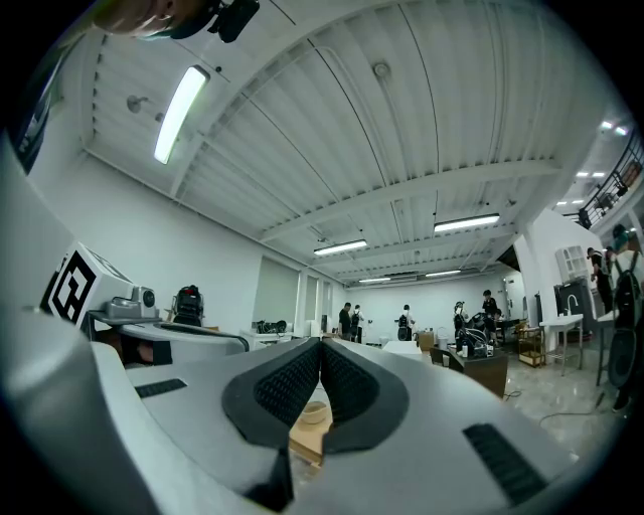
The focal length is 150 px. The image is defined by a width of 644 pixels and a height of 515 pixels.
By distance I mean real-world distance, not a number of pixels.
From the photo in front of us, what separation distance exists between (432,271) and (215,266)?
605.6 centimetres

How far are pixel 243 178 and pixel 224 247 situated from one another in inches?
57.66

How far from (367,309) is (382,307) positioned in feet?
1.911

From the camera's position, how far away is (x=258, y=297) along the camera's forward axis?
323.6cm

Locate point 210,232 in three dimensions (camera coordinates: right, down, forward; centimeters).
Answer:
(-207.9, -51.2, 243.8)

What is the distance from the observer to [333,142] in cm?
139.2

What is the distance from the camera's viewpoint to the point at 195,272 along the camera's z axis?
2142 mm

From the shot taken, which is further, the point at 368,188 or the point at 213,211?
the point at 213,211

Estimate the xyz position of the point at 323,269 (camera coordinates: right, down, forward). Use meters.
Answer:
(0.060, 0.302, 5.011)

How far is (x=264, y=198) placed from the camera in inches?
88.18

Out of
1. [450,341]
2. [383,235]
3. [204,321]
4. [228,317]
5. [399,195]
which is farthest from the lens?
[450,341]

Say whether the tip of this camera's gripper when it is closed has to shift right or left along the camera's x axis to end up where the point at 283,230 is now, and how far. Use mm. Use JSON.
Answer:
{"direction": "left", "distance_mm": 728}

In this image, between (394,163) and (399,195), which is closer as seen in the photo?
(394,163)

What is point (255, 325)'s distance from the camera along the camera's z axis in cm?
298.1

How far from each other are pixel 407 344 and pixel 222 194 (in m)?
4.822

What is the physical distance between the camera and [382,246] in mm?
3646

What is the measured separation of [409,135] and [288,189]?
5.582 feet

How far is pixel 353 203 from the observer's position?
6.951 feet

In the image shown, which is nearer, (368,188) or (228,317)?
(368,188)

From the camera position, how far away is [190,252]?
2.104 meters

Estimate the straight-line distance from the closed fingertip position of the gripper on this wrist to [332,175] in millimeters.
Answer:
2082

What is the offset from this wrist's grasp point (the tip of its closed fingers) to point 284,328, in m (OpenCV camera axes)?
(-0.818, 1.457, 3.006)

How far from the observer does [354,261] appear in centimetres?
420.3

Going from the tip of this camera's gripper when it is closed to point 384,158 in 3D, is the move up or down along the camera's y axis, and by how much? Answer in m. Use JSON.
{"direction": "up", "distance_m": 1.254}

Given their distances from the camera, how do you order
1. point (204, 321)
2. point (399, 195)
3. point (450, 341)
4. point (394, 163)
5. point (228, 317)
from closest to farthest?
1. point (394, 163)
2. point (399, 195)
3. point (204, 321)
4. point (228, 317)
5. point (450, 341)

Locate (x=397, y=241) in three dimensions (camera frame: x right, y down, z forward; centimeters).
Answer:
(181.9, -43.4, 336.0)

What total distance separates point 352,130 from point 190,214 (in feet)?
9.307
